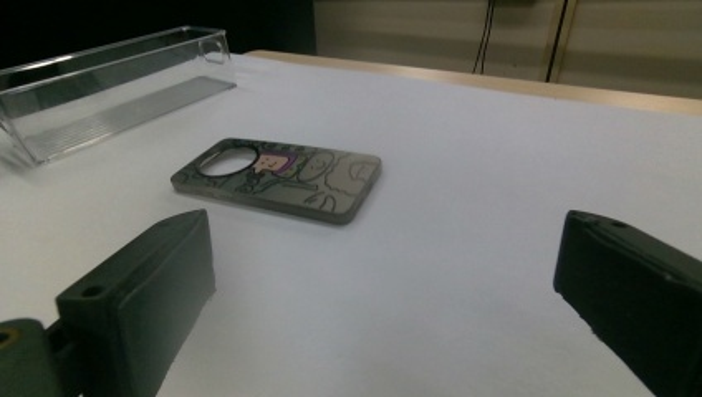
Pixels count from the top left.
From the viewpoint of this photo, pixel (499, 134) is 0.330m away.
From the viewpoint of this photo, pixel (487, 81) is 0.488m away.
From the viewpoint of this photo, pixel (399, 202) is 0.262m away.
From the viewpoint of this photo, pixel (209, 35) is 0.449m away.
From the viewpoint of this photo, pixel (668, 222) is 0.221m away.
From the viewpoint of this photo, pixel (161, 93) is 0.424m away.
